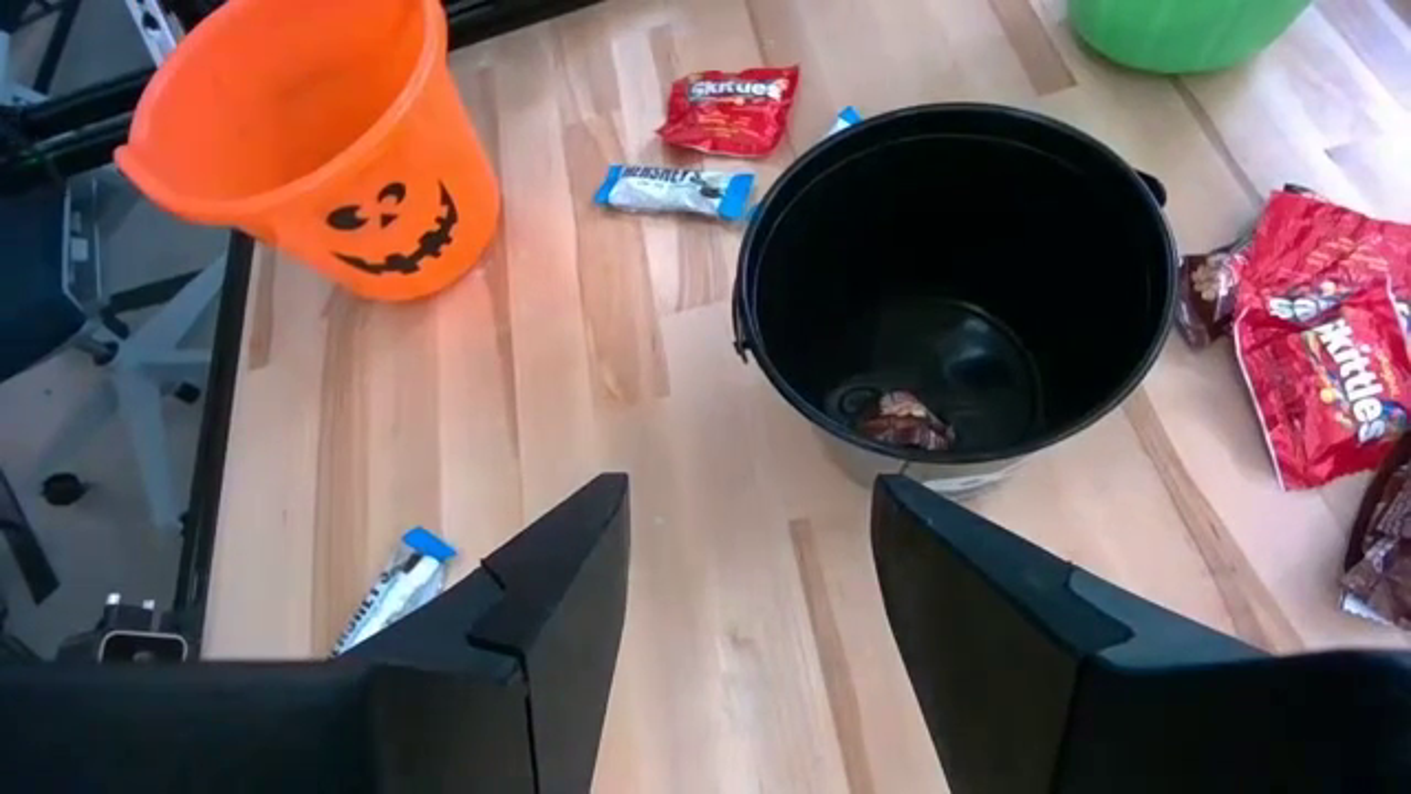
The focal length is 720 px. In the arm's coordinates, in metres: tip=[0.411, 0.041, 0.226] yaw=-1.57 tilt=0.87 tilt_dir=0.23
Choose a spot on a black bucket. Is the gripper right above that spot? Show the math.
Black bucket: pixel (960, 287)
Spot straight below the gripper: (863, 678)
Offset right in the picture ~ 0.066 m
Offset up in the picture ~ 0.179 m
Picture right, in the arm's axes = (cos(yaw), sin(yaw)) = (cos(-1.57), sin(-1.57)) = (0.001, -1.000)
Picture up, in the arm's axes = (-sin(yaw), cos(yaw)) = (1.000, 0.001)
Move = offset right * picture right + offset up * picture up = 0.066 * (0.001, -1.000) + 0.179 * (1.000, 0.001) = (0.179, -0.066) m
Target = tip + move = (0.411, 0.041) + (0.179, -0.066) = (0.590, -0.025) m
Length of the move = sqrt(0.179**2 + (-0.066)**2) = 0.191 m
Lined up (within 0.02 m)? 0.191 >= 0.02, so no
